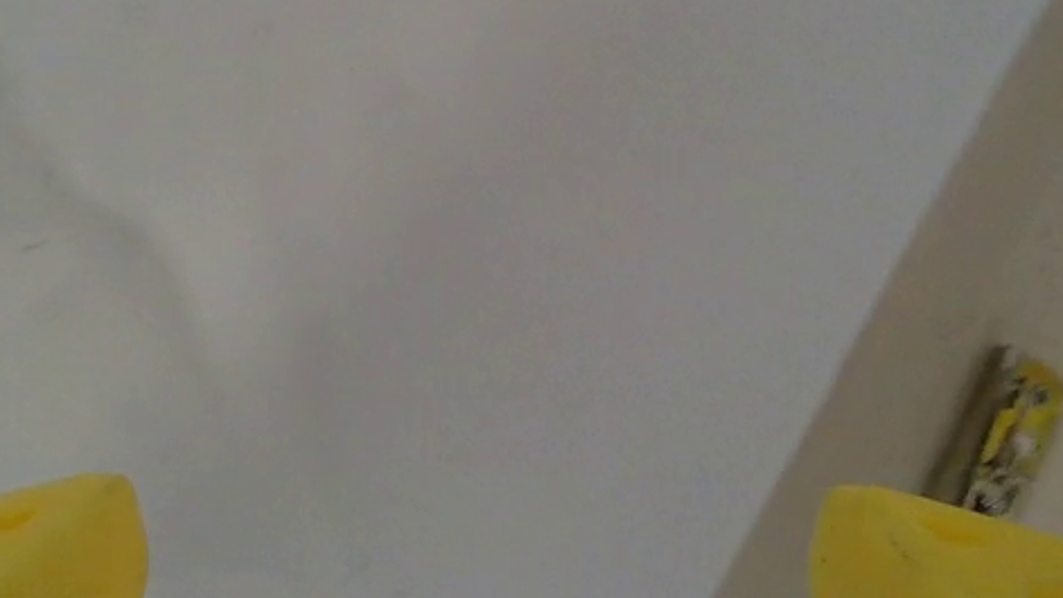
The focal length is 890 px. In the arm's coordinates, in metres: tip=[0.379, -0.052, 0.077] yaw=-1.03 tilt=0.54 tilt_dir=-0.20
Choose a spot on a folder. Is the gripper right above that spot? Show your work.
Folder: at (1021, 432)
Spot straight below the gripper: (344, 379)
Offset right in the image ≈ 0.163 m
Offset up in the image ≈ -0.026 m
Image right, in the arm's axes = (cos(yaw), sin(yaw)) = (cos(-1.03), sin(-1.03)) = (0.515, -0.857)
Image up, in the arm's axes = (-sin(yaw), cos(yaw)) = (0.857, 0.515)
Move = offset right × image right + offset up × image up = 0.163 × (0.515, -0.857) + (-0.026) × (0.857, 0.515) = (0.062, -0.153) m
New position = tip + move = (0.379, -0.052) + (0.062, -0.153) = (0.441, -0.205) m
Distance to move = √(0.062² + (-0.153)²) = 0.165 m
Lined up (within 0.02 m)? 0.165 ≥ 0.02, so no
